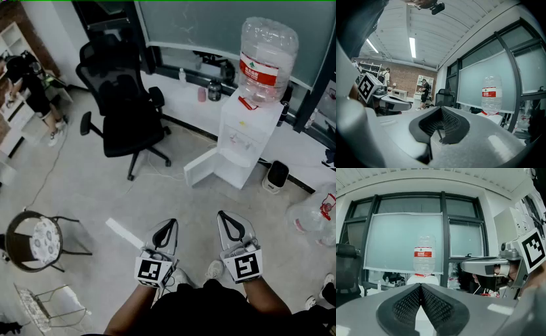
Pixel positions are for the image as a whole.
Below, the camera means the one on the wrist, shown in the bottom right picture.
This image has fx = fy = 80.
The camera depth at the point at (364, 236) is 1018mm.
The distance from the bottle at (424, 253) to the point at (426, 208) is 1268mm.
Between the bottle at (424, 253) and the point at (394, 230), the one that comes first in depth is the bottle at (424, 253).
The point at (444, 189) lies at roughly 1454mm from the camera.
The picture puts the point at (354, 252) at a depth of 604mm.
Comparing the point at (377, 239) and the point at (426, 208), the more distant object is the point at (426, 208).
The point at (368, 211) appears at a camera distance of 1170mm.
